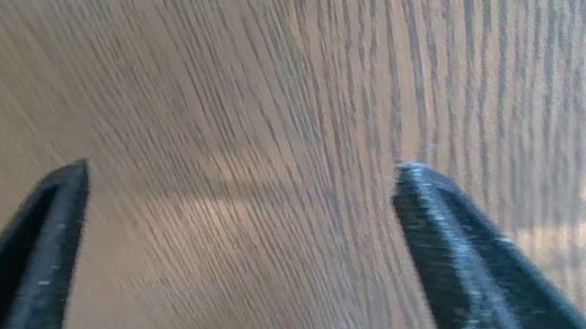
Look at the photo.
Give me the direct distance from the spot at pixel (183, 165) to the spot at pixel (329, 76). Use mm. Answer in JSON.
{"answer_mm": 96}
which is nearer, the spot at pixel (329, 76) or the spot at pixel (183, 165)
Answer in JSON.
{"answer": "spot at pixel (329, 76)"}
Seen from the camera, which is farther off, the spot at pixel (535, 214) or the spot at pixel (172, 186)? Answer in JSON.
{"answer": "spot at pixel (172, 186)"}
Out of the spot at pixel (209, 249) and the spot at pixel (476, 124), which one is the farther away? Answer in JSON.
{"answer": "spot at pixel (209, 249)"}
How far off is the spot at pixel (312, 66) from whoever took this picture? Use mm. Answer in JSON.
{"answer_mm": 244}
